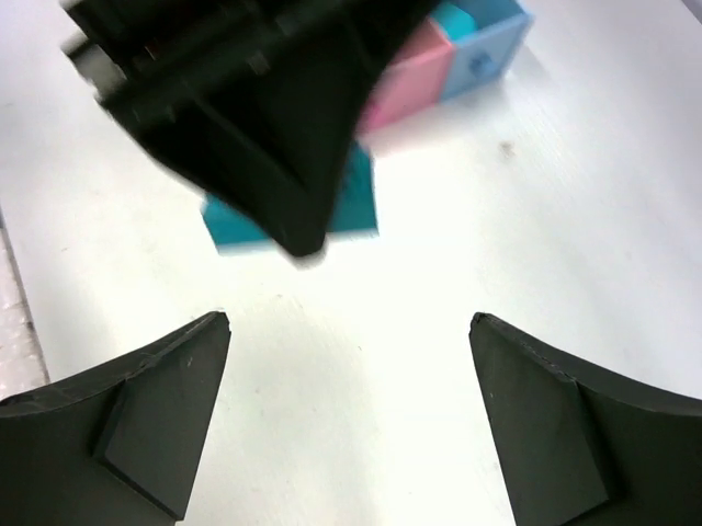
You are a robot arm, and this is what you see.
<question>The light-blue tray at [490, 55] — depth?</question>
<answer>37.2 cm</answer>
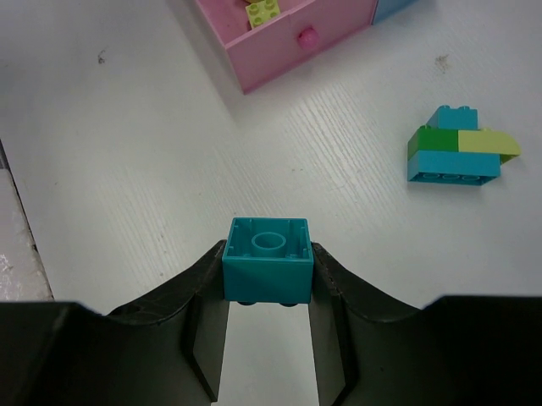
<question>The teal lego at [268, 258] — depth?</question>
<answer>11.5 cm</answer>
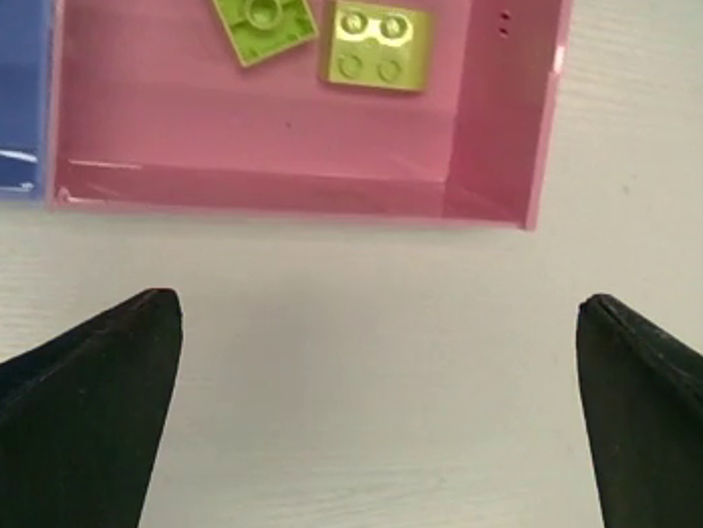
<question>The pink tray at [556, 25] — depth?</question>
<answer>26.4 cm</answer>
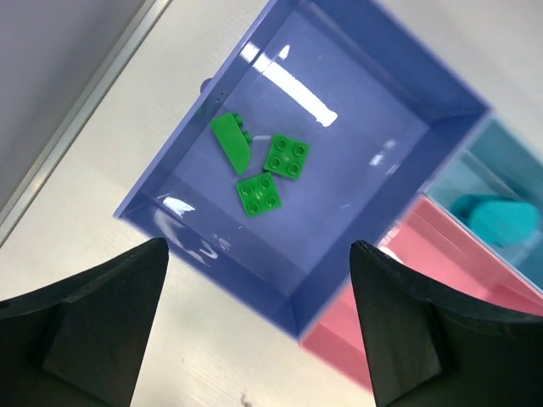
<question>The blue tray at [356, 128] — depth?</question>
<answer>29.7 cm</answer>
